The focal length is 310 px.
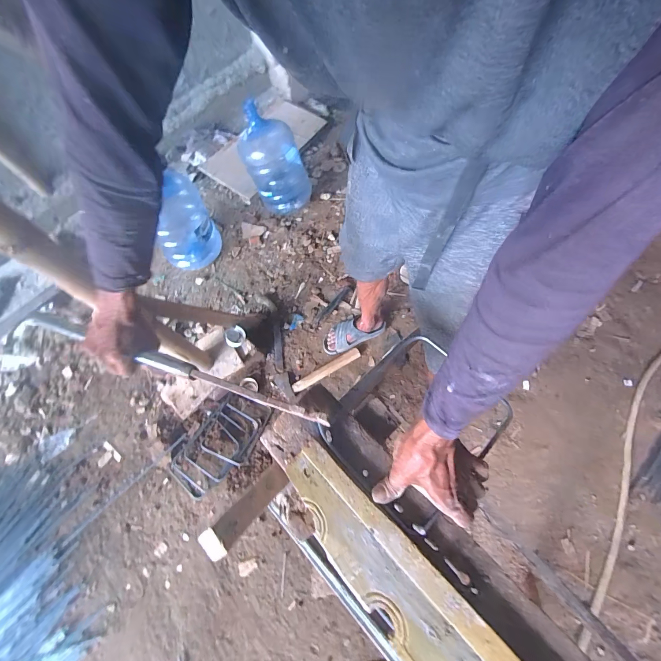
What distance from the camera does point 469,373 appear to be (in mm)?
303

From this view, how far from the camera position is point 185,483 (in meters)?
1.136

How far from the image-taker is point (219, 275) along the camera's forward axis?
5.214 feet

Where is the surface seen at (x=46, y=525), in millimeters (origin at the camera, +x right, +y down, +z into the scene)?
(-1019, 698, 1125)

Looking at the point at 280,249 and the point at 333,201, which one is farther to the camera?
the point at 333,201

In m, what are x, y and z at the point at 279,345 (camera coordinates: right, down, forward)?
(-0.224, 0.066, 1.371)

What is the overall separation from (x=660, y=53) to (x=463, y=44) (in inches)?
3.95

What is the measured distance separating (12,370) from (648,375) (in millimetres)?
2784

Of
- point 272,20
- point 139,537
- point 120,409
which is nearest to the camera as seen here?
point 272,20

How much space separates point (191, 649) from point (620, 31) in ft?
4.687

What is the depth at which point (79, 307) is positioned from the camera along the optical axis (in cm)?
161.1

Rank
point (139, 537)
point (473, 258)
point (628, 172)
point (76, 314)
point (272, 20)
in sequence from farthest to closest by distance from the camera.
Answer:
point (76, 314)
point (139, 537)
point (473, 258)
point (272, 20)
point (628, 172)

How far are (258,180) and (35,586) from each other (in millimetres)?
1841

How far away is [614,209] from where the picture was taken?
194 mm

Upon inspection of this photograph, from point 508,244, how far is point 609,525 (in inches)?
51.10

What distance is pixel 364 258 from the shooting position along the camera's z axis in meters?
0.810

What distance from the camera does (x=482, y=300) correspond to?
11.60 inches

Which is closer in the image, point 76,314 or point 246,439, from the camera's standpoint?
point 246,439

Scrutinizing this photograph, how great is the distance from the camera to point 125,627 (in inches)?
38.28

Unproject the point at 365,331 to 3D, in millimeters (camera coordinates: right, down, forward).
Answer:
(148, 3, 1306)

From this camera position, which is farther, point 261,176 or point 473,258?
point 261,176

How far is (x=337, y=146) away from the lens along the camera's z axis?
2181 mm

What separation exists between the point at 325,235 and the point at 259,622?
161.4 centimetres
